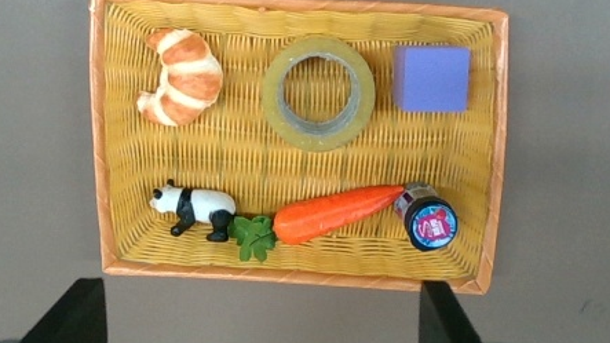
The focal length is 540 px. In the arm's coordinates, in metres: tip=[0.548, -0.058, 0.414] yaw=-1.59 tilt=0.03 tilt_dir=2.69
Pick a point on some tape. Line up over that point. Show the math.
Tape: at (311, 135)
Going straight down, the gripper lands at: (290, 132)
Offset right in the picture ≈ 0.020 m
Offset up in the picture ≈ -0.004 m
Picture right, in the arm's axes = (cos(yaw), sin(yaw)) = (cos(-1.59), sin(-1.59)) = (-0.019, -1.000)
Picture up, in the arm's axes = (-sin(yaw), cos(yaw)) = (1.000, -0.019)
Move = offset right × picture right + offset up × picture up = 0.020 × (-0.019, -1.000) + (-0.004) × (1.000, -0.019) = (-0.004, -0.020) m
Goal = tip + move = (0.548, -0.058) + (-0.004, -0.020) = (0.544, -0.078) m
Distance to move = √((-0.004)² + (-0.020)²) = 0.02040 m
Lined up already (within 0.02 m)? 0.02040 ≥ 0.02, so no
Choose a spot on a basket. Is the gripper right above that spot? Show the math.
Basket: at (229, 152)
Going straight down, the gripper lands at: (290, 132)
Offset right in the picture ≈ -0.068 m
Offset up in the picture ≈ -0.029 m
Picture right, in the arm's axes = (cos(yaw), sin(yaw)) = (cos(-1.59), sin(-1.59)) = (-0.019, -1.000)
Picture up, in the arm's axes = (-sin(yaw), cos(yaw)) = (1.000, -0.019)
Move = offset right × picture right + offset up × picture up = -0.068 × (-0.019, -1.000) + (-0.029) × (1.000, -0.019) = (-0.028, 0.069) m
Goal = tip + move = (0.548, -0.058) + (-0.028, 0.069) = (0.520, 0.011) m
Distance to move = √((-0.028)² + 0.069²) = 0.074 m
Lined up (within 0.02 m)? 0.074 ≥ 0.02, so no
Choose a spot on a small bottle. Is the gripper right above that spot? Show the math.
Small bottle: at (427, 215)
Going straight down, the gripper lands at: (290, 132)
Offset right in the picture ≈ 0.127 m
Offset up in the picture ≈ -0.077 m
Picture right, in the arm's axes = (cos(yaw), sin(yaw)) = (cos(-1.59), sin(-1.59)) = (-0.019, -1.000)
Picture up, in the arm's axes = (-sin(yaw), cos(yaw)) = (1.000, -0.019)
Move = offset right × picture right + offset up × picture up = 0.127 × (-0.019, -1.000) + (-0.077) × (1.000, -0.019) = (-0.079, -0.126) m
Goal = tip + move = (0.548, -0.058) + (-0.079, -0.126) = (0.469, -0.184) m
Distance to move = √((-0.079)² + (-0.126)²) = 0.149 m
Lined up (within 0.02 m)? 0.149 ≥ 0.02, so no
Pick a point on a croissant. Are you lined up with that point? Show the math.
Croissant: at (192, 76)
Going straight down, the gripper lands at: (290, 132)
Offset right in the picture ≈ -0.094 m
Offset up in the picture ≈ 0.056 m
Picture right, in the arm's axes = (cos(yaw), sin(yaw)) = (cos(-1.59), sin(-1.59)) = (-0.019, -1.000)
Picture up, in the arm's axes = (-sin(yaw), cos(yaw)) = (1.000, -0.019)
Move = offset right × picture right + offset up × picture up = -0.094 × (-0.019, -1.000) + 0.056 × (1.000, -0.019) = (0.058, 0.093) m
Goal = tip + move = (0.548, -0.058) + (0.058, 0.093) = (0.606, 0.035) m
Distance to move = √(0.058² + 0.093²) = 0.110 m
Lined up (within 0.02 m)? 0.110 ≥ 0.02, so no
